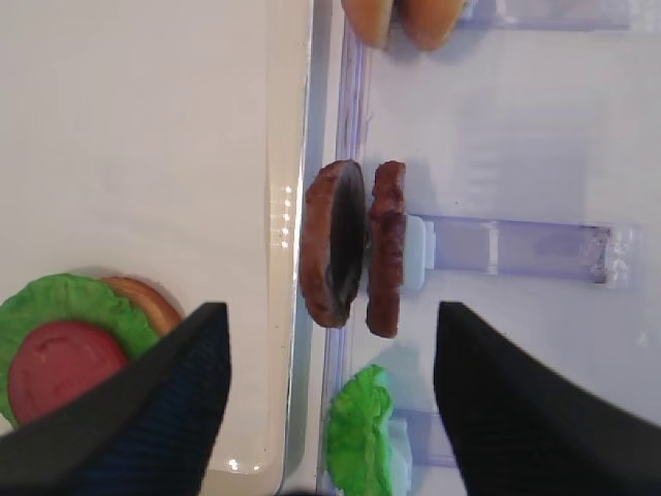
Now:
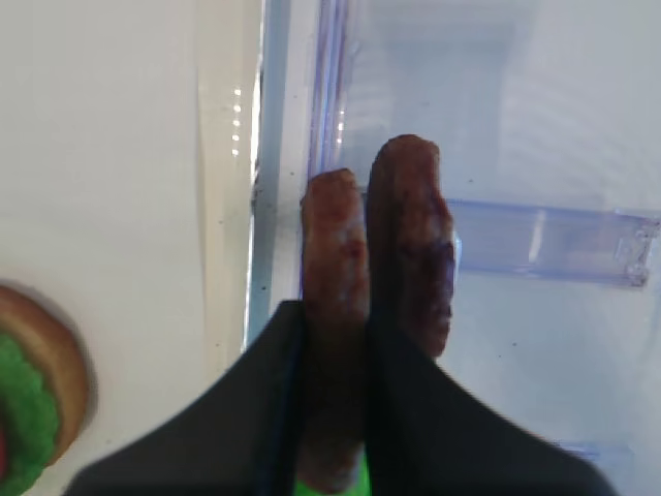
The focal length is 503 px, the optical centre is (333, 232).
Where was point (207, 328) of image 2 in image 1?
[269, 313]
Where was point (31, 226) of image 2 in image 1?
[160, 240]
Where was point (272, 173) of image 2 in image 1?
hidden
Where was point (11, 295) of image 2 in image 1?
[144, 285]
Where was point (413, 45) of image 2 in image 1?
[406, 112]
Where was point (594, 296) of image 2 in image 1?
[566, 292]
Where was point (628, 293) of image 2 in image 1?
[595, 290]
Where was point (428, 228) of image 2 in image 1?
[386, 204]
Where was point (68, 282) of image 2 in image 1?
[180, 278]
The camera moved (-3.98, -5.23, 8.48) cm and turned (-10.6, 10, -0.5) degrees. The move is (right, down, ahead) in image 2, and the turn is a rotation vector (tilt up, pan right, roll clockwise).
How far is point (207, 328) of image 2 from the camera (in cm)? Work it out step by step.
Match in image 1: (269, 313)
Lens distortion: small
Corrected for the turn = (269, 313) rotated by (10.6, -10, 0.5) degrees = (178, 219)
Shift in y = 219 - 328 = -109 px
Pixels from centre = 219 - 232 = -13 px
Depth = (focal length × move down - pixels from centre × move ahead) / shift = (503 × (-5.23) - (-13) × 8.48) / (-109) = (-2630.69 - (-110.24)) / (-109) = -2520.45 / (-109) = 23.1 cm
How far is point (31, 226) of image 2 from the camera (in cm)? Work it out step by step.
Match in image 1: (160, 240)
Lens distortion: small
Corrected for the turn = (160, 240) rotated by (10.6, -10, 0.5) degrees = (51, 141)
Shift in y = 141 - 226 = -85 px
Pixels from centre = 141 - 232 = -91 px
Depth = (focal length × move down - pixels from centre × move ahead) / shift = (503 × (-5.23) - (-91) × 8.48) / (-85) = (-2630.69 - (-771.68)) / (-85) = -1859.01 / (-85) = 21.9 cm
